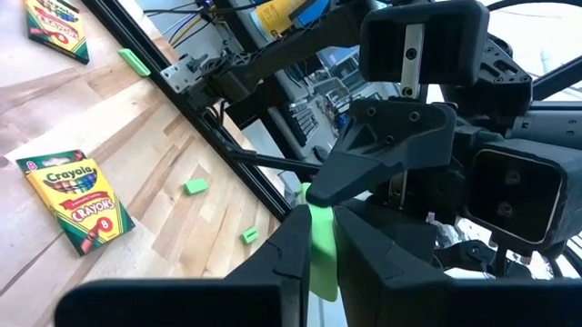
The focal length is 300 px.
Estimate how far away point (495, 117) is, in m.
0.23
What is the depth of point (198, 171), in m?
0.55
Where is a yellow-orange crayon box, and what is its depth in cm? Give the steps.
Location: (71, 186)
Endpoints: (50, 210), (103, 176)
Span in pixels = √((103 - 50)² + (210 - 176)²) = 63 px
Physical span ≈ 6.9 cm
Depth = focal length × physical span / span in pixels = 300 × 6.9 / 63 = 32.9 cm
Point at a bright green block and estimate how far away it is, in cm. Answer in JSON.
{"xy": [324, 251], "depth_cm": 9.4}
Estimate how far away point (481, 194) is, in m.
0.17
